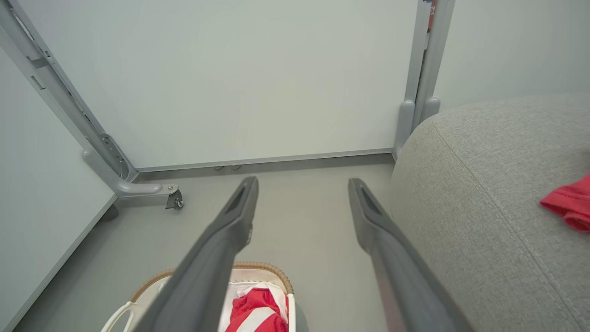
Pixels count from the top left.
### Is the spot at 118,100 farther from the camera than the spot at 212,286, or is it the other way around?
The spot at 118,100

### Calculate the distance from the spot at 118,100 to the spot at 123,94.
Approx. 0.030 m

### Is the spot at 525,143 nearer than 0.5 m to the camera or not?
Yes

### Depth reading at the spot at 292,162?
Approx. 0.858 m

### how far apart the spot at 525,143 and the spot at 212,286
Approx. 0.359 m

